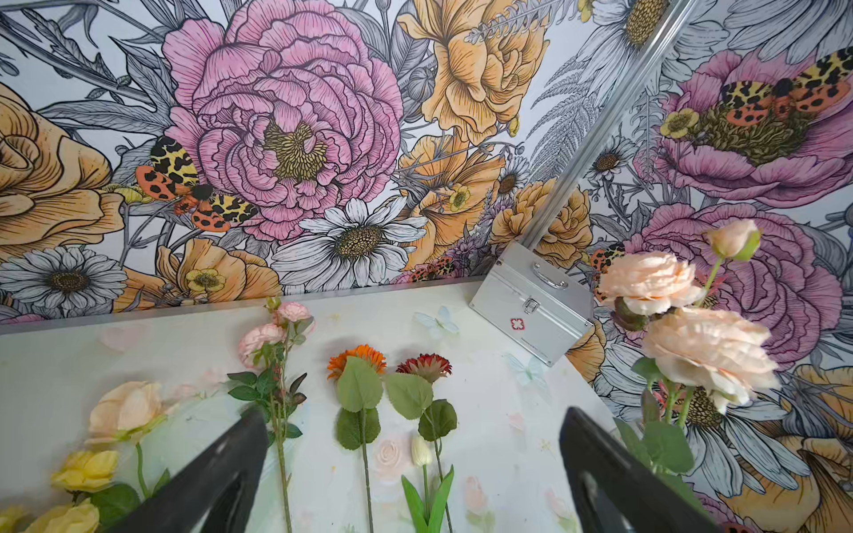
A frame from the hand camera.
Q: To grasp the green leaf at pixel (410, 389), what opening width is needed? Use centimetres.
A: Approximately 8cm.
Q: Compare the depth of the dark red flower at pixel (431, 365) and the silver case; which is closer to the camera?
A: The dark red flower.
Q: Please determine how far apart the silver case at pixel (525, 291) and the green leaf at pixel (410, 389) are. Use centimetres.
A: Approximately 37cm.
